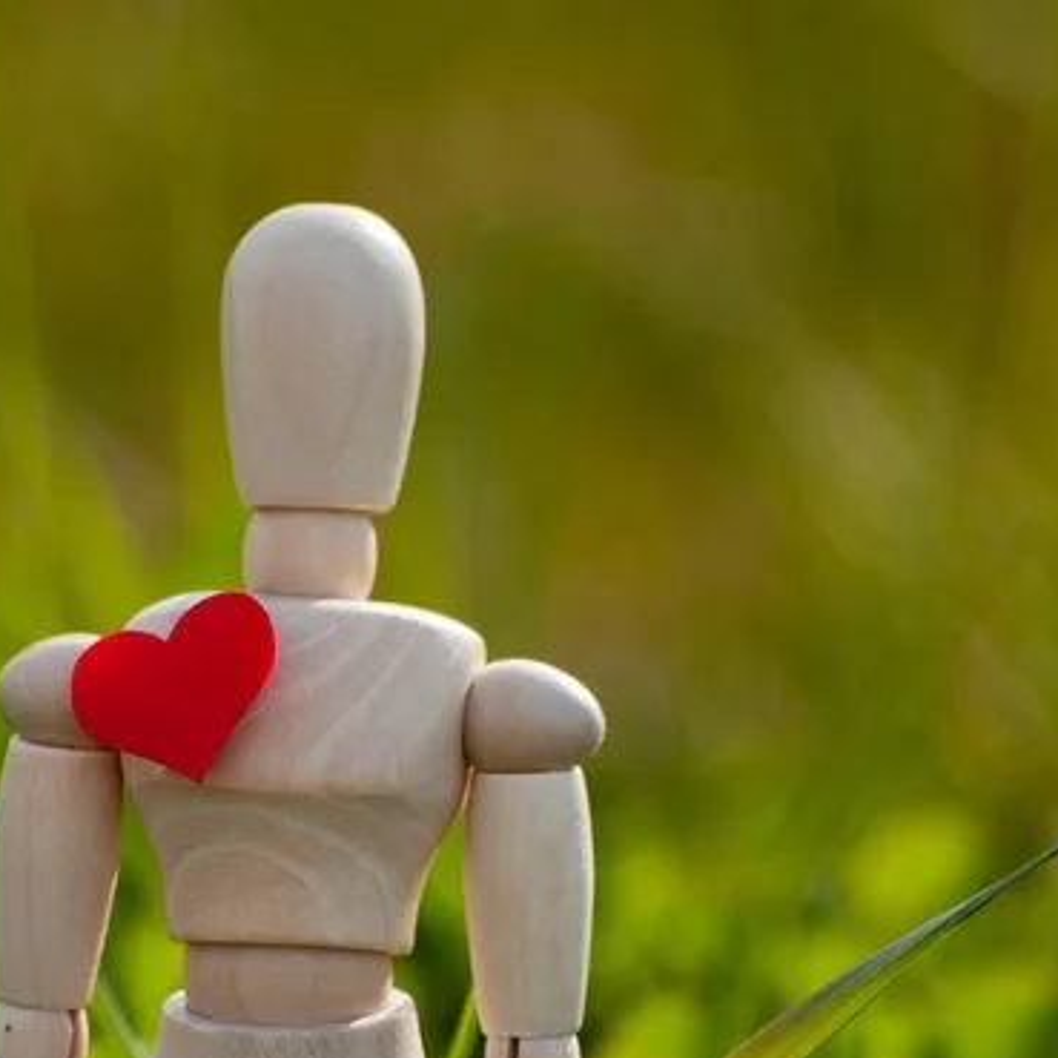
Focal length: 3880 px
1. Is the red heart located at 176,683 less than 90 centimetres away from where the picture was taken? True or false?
true
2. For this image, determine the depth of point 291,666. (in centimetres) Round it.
Point 291,666 sits about 45 centimetres away.
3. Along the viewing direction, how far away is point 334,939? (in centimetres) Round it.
About 45 centimetres.
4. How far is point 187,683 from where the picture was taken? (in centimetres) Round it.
Approximately 45 centimetres.
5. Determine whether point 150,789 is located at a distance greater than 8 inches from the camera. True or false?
true
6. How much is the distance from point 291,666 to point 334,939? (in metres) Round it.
Straight line: 0.03 metres.
